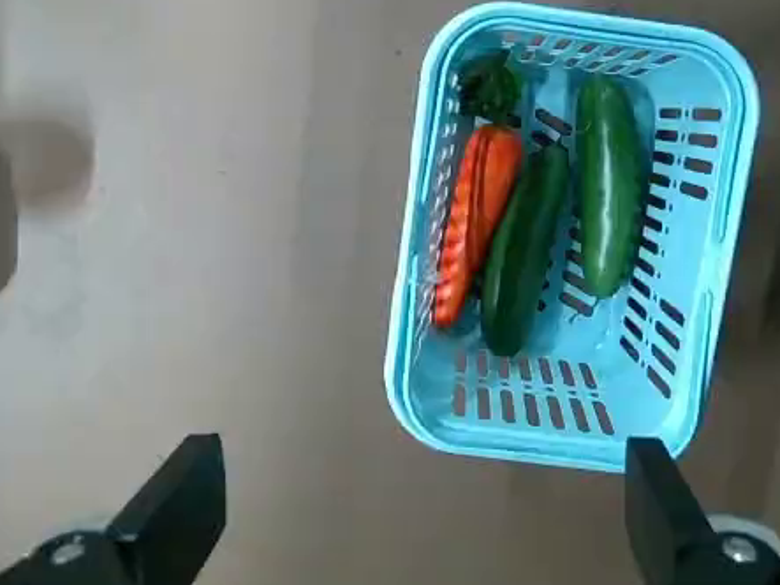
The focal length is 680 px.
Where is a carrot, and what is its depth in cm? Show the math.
Pixel: (490, 161)
Edge pixels: (443, 326), (500, 128)
Apparent size = sqrt((500 - 443)^2 + (326 - 128)^2) = 206 px
Real size ≈ 16.6 cm
Distance from the camera = focal length * real size / apparent size = 680 * 16.6 / 206 = 54.8 cm
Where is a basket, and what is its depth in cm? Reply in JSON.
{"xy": [611, 369], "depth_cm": 53.3}
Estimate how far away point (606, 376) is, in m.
0.528
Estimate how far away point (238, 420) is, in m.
0.582
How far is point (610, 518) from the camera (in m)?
0.599
